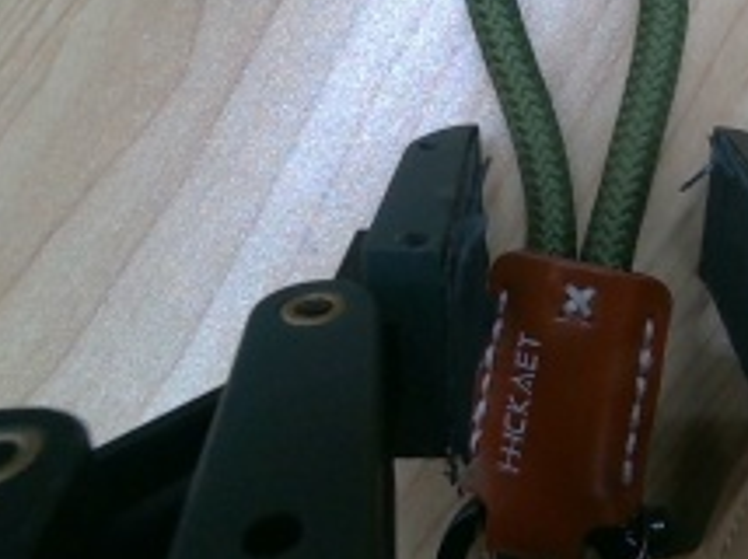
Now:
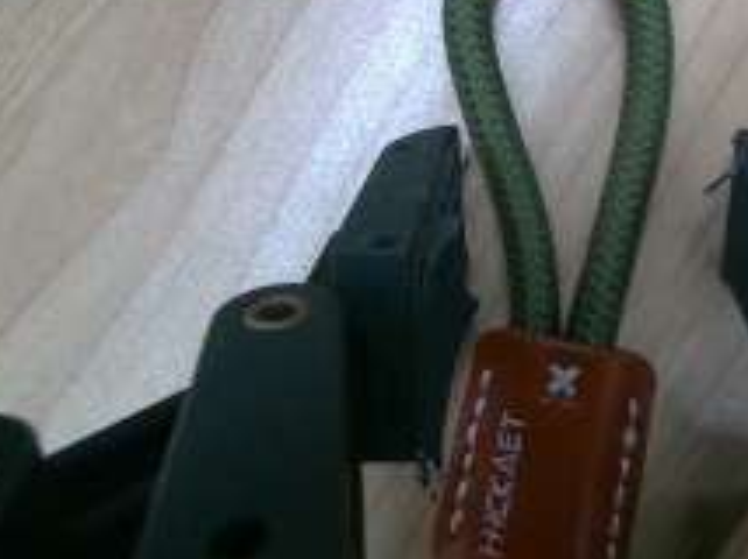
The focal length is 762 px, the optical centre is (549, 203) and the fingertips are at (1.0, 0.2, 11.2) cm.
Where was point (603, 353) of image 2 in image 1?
[618, 275]
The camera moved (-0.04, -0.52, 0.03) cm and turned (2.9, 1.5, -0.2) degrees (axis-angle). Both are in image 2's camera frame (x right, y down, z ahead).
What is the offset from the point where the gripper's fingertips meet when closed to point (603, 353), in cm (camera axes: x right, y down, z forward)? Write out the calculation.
Match in image 1: (618, 275)
Lens distortion: small
Corrected for the turn = (618, 275) rotated by (-2.9, -1.5, 0.2) degrees = (598, 314)
Parallax in y = 314 − 353 = -39 px
Pixels from centre = 314 − 203 = 111 px
Depth = (focal length × move down − pixels from centre × move ahead) / parallax = (762 × (-0.52) − 111 × 0.03) / (-39) = (-396.24 − 3.33) / (-39) = -399.57 / (-39) = 10.2 cm
Right of the camera = (x − centre x) × depth / focal length = (603 − 549) × 10.2 / 762 = 0.7 cm
Down from the camera = (y − centre y) × depth / focal length = (353 − 203) × 10.2 / 762 = 2.0 cm
From the fingertips = (right, down, depth) − fingertips = (0.7, 2.0, 10.2) − (1.0, 0.2, 11.2) = (-0.3, 1.8, -1.0) cm
If I closed now, would that point be between the fingertips? maybe
